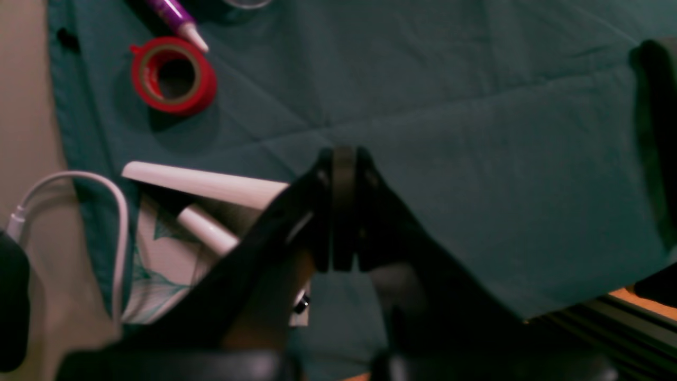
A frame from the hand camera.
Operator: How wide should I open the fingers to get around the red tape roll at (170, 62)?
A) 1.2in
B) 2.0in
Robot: B) 2.0in
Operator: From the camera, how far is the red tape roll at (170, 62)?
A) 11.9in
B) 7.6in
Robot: B) 7.6in
